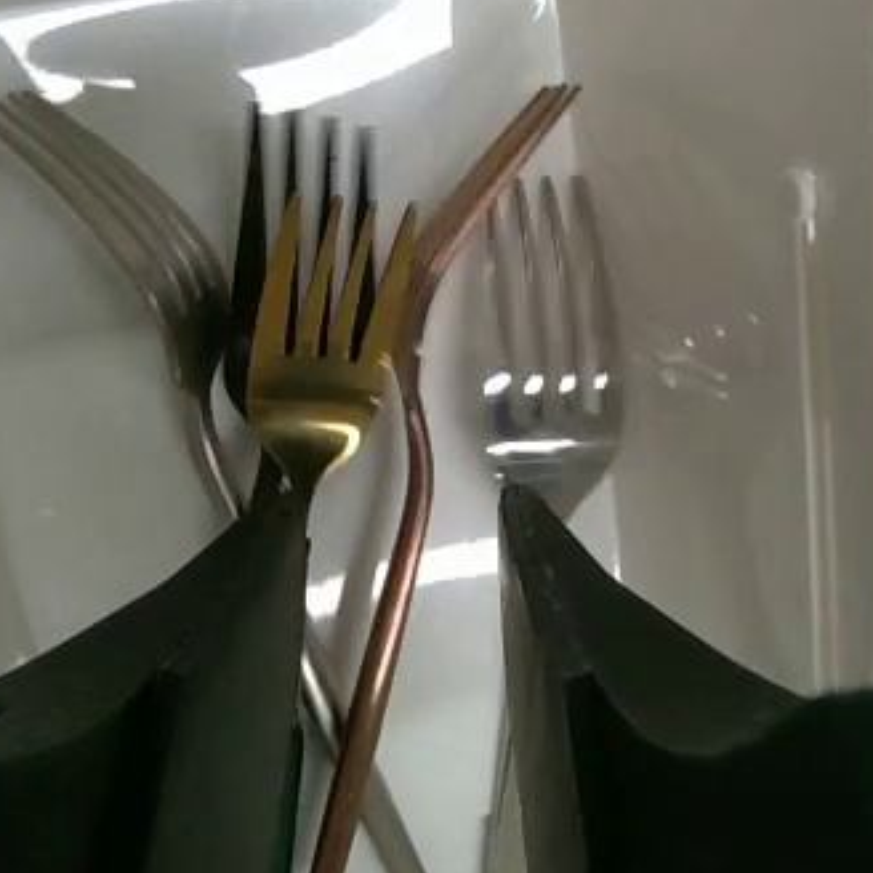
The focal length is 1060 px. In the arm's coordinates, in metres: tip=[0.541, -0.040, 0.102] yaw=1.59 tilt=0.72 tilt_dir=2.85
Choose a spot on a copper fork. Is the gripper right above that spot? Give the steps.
Copper fork: pixel (413, 395)
Where the gripper would land: (368, 462)
Error right in the image ≈ 0.015 m
Error up in the image ≈ 0.005 m
Image right, in the arm's axes = (cos(yaw), sin(yaw)) = (cos(1.59), sin(1.59)) = (-0.019, 1.000)
Image up, in the arm's axes = (-sin(yaw), cos(yaw)) = (-1.000, -0.019)
Move = error right · image right + error up · image up = 0.015 · (-0.019, 1.000) + 0.005 · (-1.000, -0.019) = (-0.005, 0.015) m
Goal = tip + move = (0.541, -0.040) + (-0.005, 0.015) = (0.536, -0.025) m
Length of the move = √((-0.005)² + 0.015²) = 0.016 m
Lined up (within 0.02 m)? 0.016 < 0.02, so yes
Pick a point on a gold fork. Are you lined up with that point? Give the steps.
Gold fork: pixel (307, 368)
Where the gripper would land: (368, 462)
Error right in the image ≈ -0.009 m
Error up in the image ≈ 0.015 m
Image right, in the arm's axes = (cos(yaw), sin(yaw)) = (cos(1.59), sin(1.59)) = (-0.019, 1.000)
Image up, in the arm's axes = (-sin(yaw), cos(yaw)) = (-1.000, -0.019)
Move = error right · image right + error up · image up = -0.009 · (-0.019, 1.000) + 0.015 · (-1.000, -0.019) = (-0.015, -0.009) m
Goal = tip + move = (0.541, -0.040) + (-0.015, -0.009) = (0.526, -0.049) m
Length of the move = √((-0.015)² + (-0.009)²) = 0.017 m
Lined up (within 0.02 m)? 0.017 < 0.02, so yes
